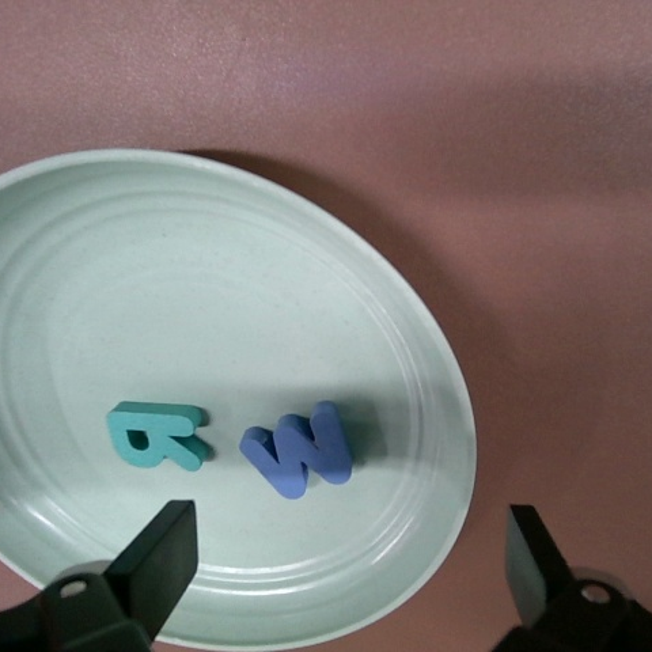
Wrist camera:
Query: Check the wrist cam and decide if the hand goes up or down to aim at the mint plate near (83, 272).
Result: Up
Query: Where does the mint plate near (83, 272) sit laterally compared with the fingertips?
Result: 9.4 cm to the left
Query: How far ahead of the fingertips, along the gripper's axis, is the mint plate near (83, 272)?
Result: Approx. 2.4 cm
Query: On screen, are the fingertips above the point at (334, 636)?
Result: Yes
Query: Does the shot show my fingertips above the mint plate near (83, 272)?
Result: No
